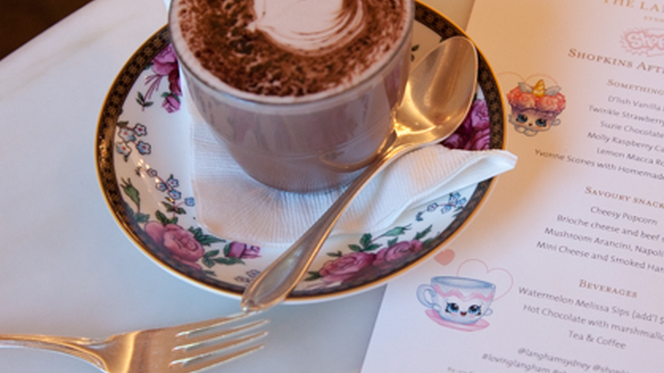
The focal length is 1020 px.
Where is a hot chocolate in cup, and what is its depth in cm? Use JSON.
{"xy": [296, 48], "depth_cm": 33.4}
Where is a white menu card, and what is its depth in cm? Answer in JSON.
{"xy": [640, 221], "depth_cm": 37.5}
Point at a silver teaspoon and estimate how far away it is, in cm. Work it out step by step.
Position in the image: (412, 132)
Edge pixels: (250, 310), (475, 49)
Size in pixels = √((475 - 250)² + (310 - 49)²) = 345 px
Actual size ≈ 13.0 cm
Distance = focal length · actual size / size in pixels = 1020 · 13.0 / 345 = 38.4 cm
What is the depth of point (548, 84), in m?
0.408
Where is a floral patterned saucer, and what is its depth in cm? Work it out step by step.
Position in the image: (231, 264)
Edge pixels: (97, 172), (482, 197)
Size in pixels = √((482 - 97)² + (197 - 172)²) = 386 px
Actual size ≈ 13.9 cm
Distance = focal length · actual size / size in pixels = 1020 · 13.9 / 386 = 36.7 cm
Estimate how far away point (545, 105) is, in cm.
40.3
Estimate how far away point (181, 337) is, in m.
0.345
